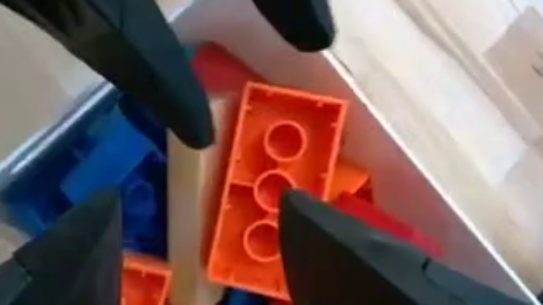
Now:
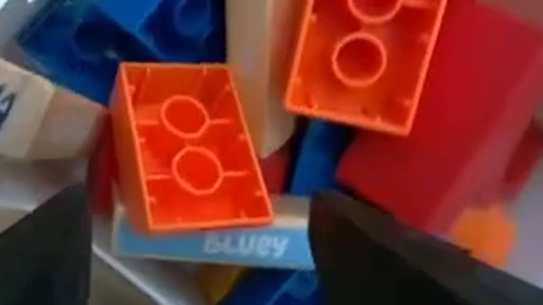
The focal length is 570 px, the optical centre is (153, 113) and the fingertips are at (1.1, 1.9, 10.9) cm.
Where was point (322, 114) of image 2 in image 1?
[237, 283]
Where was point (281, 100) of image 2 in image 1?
[205, 270]
